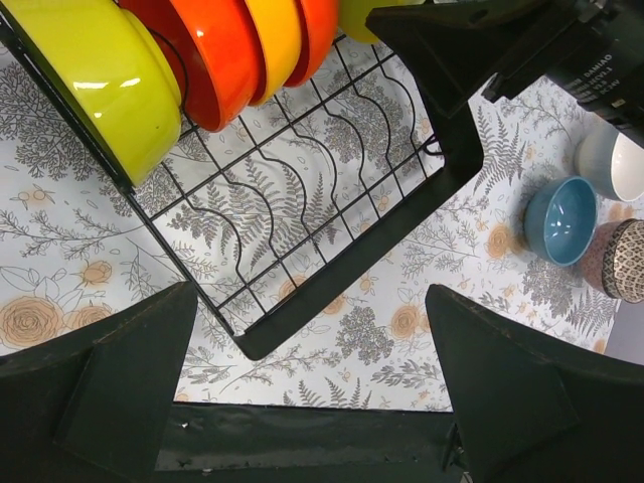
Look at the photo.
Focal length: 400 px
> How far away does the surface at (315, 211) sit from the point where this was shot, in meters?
Approximately 0.378 m.
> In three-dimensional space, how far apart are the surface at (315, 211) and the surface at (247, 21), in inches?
Approximately 7.6 in.
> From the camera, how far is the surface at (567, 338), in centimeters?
Approximately 63.0 cm.
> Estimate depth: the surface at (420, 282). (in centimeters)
Approximately 45.7 cm.
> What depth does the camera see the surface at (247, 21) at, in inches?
Approximately 8.3 in.
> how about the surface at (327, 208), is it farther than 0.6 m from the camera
No.
